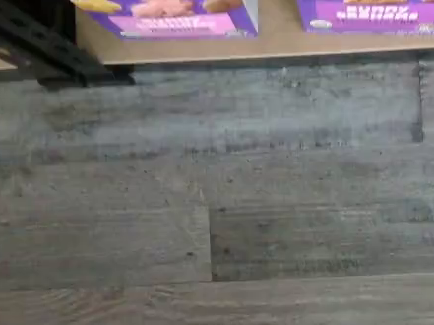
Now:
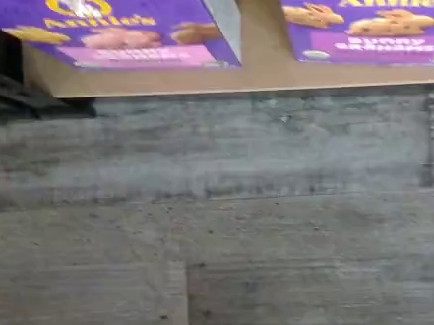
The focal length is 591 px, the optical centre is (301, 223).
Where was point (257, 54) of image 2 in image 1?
[271, 25]
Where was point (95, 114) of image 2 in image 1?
[133, 82]
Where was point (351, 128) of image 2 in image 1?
[352, 92]
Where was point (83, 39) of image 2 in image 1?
[132, 8]
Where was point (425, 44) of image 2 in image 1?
[409, 12]
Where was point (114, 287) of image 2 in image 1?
[148, 228]
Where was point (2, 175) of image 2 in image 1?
[53, 134]
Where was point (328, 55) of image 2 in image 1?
[330, 24]
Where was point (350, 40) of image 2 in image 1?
[348, 9]
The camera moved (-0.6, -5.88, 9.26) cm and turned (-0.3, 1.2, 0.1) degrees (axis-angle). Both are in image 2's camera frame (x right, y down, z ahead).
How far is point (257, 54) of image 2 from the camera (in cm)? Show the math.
Match in image 1: (271, 25)
Lens distortion: small
With the camera's turn undone = (271, 25) rotated by (0.3, -1.2, -0.1) degrees = (258, 21)
Shift in y = 21 - 54 = -33 px
Pixels from centre = 21 - 223 = -202 px
Depth = (focal length * move down - pixels from centre * move ahead) / shift = (591 * (-5.88) - (-202) * 9.26) / (-33) = (-3475.08 - (-1870.52)) / (-33) = -1604.56 / (-33) = 48.6 cm
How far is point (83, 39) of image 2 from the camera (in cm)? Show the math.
Match in image 1: (132, 8)
Lens distortion: small
With the camera's turn undone = (132, 8) rotated by (0.3, -1.2, -0.1) degrees = (118, 3)
Shift in y = 3 - 39 = -36 px
Pixels from centre = 3 - 223 = -220 px
Depth = (focal length * move down - pixels from centre * move ahead) / shift = (591 * (-5.88) - (-220) * 9.26) / (-36) = (-3475.08 - (-2037.2)) / (-36) = -1437.88 / (-36) = 39.9 cm
